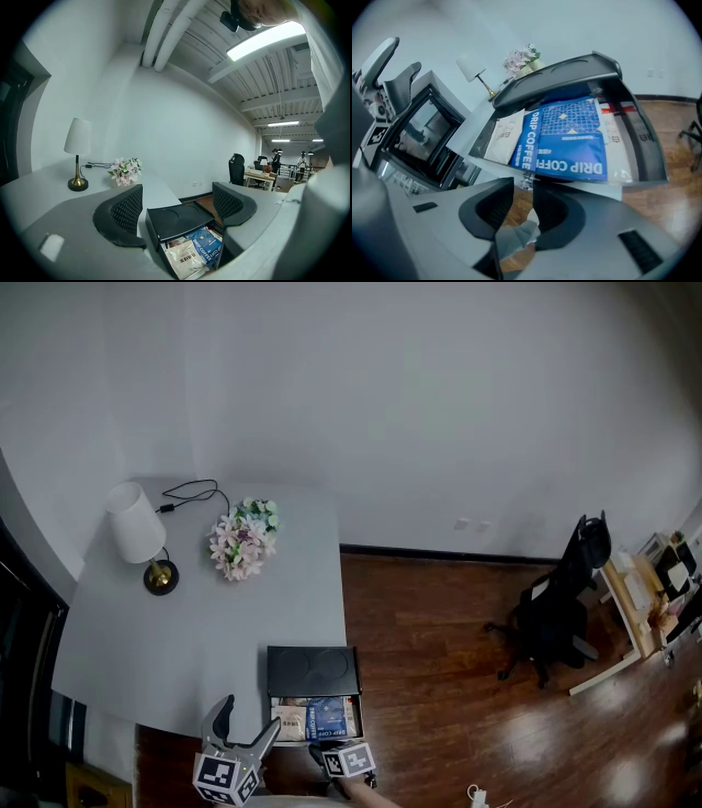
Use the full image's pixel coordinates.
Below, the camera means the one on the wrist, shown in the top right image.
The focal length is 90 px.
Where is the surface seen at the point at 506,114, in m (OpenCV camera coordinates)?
(-0.048, -0.060, 0.205)

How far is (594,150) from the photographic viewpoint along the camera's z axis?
87 mm

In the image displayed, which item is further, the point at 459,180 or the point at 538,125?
the point at 459,180

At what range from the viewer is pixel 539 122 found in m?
0.130

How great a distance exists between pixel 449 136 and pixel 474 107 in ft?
3.148

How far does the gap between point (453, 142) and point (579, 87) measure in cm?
71.0

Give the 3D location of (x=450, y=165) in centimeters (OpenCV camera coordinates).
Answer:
(-100.0, 34.2, 95.0)

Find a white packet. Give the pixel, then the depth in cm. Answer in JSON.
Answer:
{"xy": [504, 135], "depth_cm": 14.6}

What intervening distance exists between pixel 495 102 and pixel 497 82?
1.138 meters

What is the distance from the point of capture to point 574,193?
0.067 metres

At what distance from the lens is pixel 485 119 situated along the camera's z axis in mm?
412

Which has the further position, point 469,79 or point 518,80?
point 469,79

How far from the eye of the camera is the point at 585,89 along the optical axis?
10.6 centimetres

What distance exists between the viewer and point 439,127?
1.201 m

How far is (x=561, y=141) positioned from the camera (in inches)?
4.25

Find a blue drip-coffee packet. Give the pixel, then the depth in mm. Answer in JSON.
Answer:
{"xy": [571, 141], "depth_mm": 103}

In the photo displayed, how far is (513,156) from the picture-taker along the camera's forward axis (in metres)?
0.127

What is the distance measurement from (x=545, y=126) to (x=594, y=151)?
0.235ft

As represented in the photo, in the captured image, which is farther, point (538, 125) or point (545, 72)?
point (545, 72)
